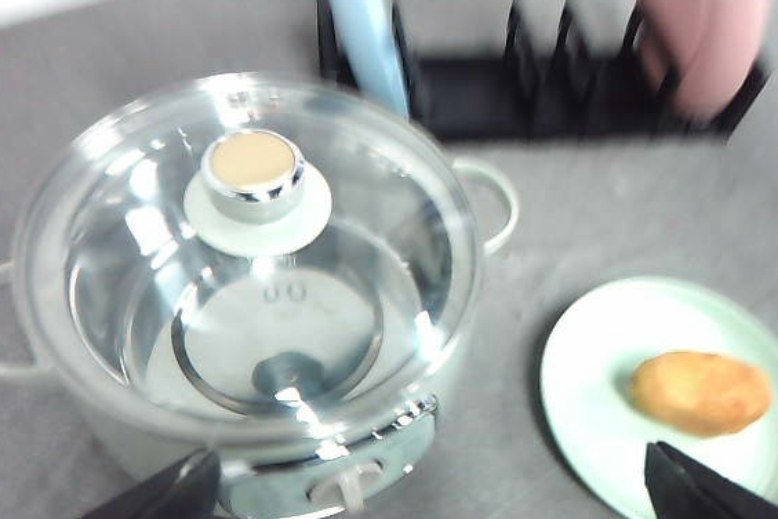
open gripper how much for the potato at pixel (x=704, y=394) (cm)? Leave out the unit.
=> 5.6
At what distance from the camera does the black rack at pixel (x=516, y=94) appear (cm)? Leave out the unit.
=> 63.7
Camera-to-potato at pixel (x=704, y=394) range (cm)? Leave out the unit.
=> 42.8
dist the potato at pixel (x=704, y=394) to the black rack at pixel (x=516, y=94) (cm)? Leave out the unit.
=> 36.1
